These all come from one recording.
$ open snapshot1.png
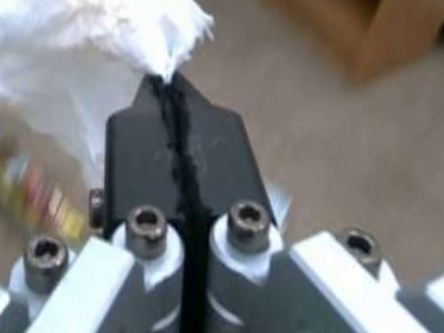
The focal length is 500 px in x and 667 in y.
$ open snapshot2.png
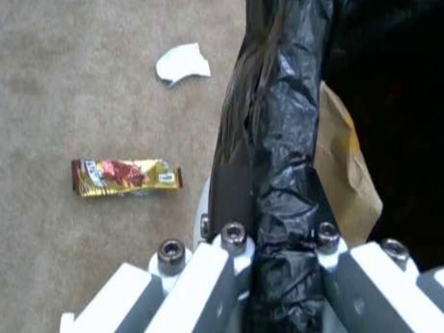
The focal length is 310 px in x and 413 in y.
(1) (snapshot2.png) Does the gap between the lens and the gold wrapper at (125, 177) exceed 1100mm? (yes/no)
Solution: No
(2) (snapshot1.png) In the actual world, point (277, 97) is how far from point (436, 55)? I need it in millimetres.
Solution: About 547mm
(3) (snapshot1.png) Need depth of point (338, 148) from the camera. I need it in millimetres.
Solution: About 983mm
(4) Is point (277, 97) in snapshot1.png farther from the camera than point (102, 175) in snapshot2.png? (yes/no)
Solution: Yes
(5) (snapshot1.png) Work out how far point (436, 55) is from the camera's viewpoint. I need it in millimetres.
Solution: About 1351mm
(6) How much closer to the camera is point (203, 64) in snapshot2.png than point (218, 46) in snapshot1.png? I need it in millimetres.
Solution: 258mm
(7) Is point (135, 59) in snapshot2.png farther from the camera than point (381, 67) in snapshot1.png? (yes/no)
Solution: No
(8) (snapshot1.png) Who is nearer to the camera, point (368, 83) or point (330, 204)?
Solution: Point (330, 204)
